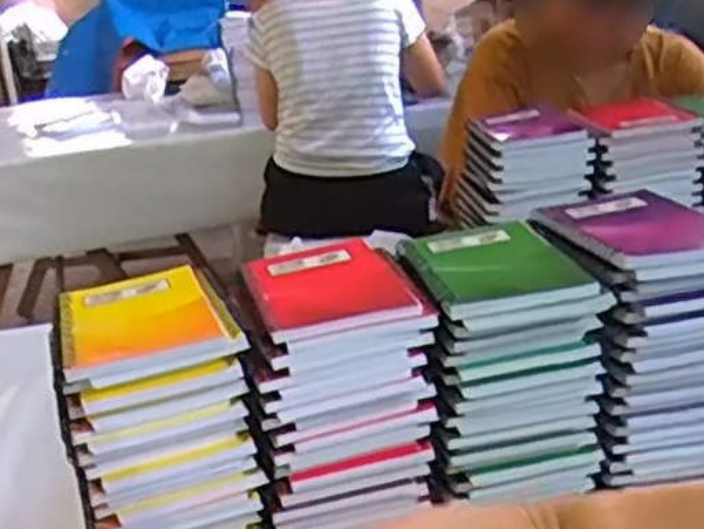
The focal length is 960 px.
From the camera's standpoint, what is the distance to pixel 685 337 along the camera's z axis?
21.44 inches

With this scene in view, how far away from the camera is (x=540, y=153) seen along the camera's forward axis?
849mm

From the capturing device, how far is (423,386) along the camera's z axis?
20.25 inches

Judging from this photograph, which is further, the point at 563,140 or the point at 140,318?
the point at 563,140

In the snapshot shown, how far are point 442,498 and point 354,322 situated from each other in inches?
4.99

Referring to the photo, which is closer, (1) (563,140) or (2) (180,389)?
(2) (180,389)

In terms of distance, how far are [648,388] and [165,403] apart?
10.83 inches

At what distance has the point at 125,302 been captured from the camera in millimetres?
558

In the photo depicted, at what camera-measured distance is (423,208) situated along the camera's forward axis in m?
2.495

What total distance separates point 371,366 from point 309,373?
0.033 meters

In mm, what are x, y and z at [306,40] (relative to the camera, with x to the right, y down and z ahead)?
(-112, -553, 2384)

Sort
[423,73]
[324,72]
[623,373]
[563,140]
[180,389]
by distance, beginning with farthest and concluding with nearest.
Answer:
[423,73]
[324,72]
[563,140]
[623,373]
[180,389]

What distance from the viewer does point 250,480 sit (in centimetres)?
51.6

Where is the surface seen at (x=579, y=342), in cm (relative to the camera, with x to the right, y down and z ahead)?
(12.7, 4.4, 53.6)

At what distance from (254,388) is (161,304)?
0.290 feet

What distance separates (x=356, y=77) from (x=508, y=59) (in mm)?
927

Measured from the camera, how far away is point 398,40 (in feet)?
7.835

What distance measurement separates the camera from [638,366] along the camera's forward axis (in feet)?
1.803

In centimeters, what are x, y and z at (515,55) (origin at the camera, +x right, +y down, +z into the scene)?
(24.6, -31.4, 145.7)

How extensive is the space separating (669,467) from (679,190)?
1.192ft

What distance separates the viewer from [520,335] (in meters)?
0.515

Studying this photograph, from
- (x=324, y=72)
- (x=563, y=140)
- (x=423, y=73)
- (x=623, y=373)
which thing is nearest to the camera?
(x=623, y=373)

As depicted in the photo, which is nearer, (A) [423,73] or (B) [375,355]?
(B) [375,355]
